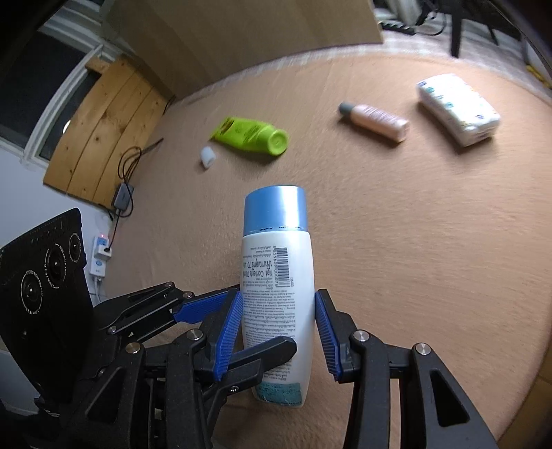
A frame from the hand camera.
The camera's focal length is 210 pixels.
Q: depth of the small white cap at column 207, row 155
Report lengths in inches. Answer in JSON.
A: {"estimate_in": 10.7}
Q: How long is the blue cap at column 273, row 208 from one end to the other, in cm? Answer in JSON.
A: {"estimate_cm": 3.7}
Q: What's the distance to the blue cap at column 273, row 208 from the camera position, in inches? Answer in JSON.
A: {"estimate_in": 4.6}
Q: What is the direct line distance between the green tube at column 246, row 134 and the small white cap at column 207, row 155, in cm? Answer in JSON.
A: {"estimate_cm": 6.9}
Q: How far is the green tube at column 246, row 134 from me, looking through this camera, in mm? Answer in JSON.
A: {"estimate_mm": 236}
